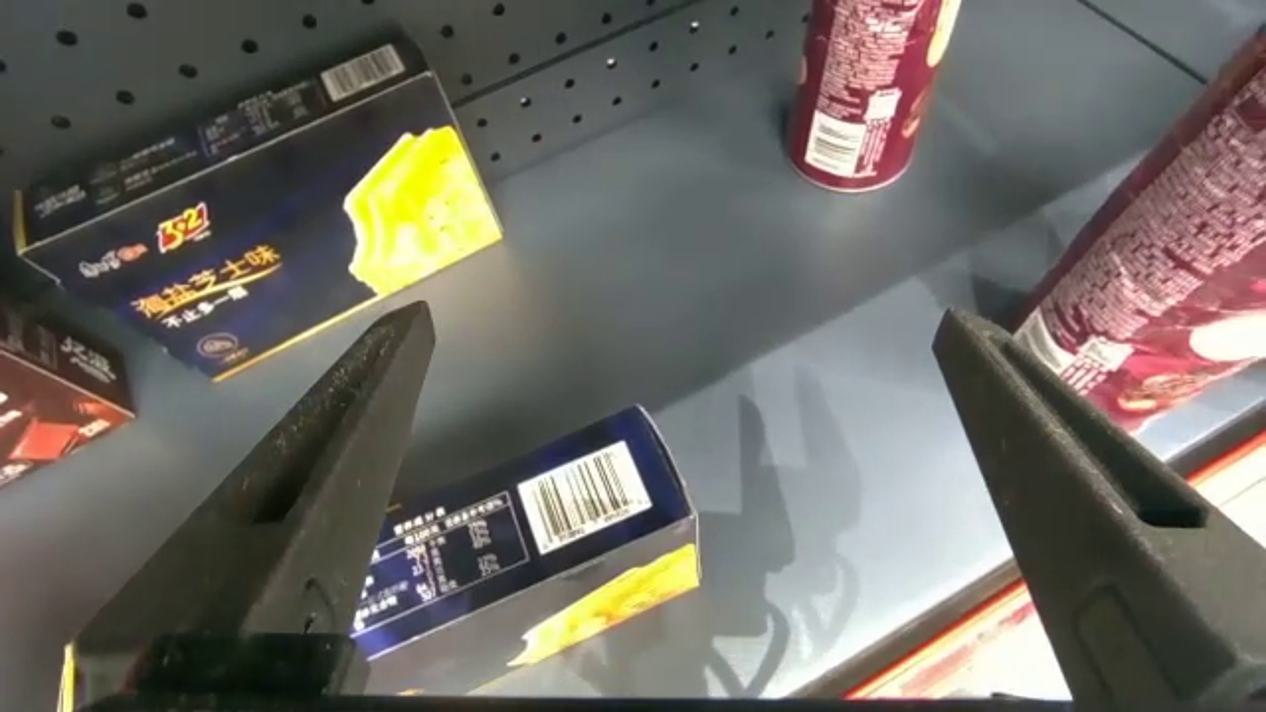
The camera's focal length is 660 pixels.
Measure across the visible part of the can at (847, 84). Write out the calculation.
Physical size ≈ 5.7 cm
Opposite edges: (802, 75), (928, 102)
Size in pixels = √((928 − 802)² + (102 − 75)²) = 129 px
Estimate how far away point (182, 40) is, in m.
0.239
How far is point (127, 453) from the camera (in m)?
0.301
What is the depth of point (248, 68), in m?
0.257
